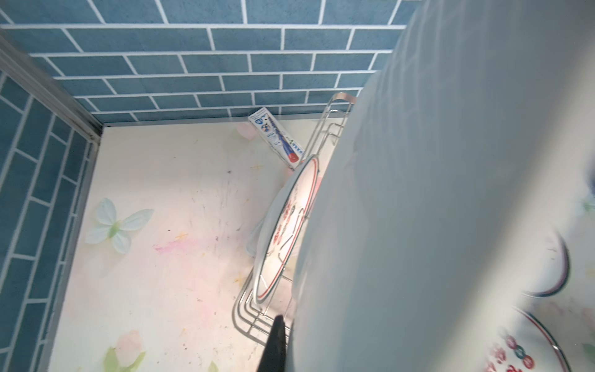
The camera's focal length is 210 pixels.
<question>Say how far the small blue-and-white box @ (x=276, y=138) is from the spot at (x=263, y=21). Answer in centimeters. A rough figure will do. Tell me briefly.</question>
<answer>It comes to 19 centimeters.</answer>
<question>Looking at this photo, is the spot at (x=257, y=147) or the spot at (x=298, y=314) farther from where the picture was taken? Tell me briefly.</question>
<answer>The spot at (x=257, y=147), I'd say.</answer>
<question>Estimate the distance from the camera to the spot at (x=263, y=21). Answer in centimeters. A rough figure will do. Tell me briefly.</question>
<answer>Approximately 34 centimeters.</answer>
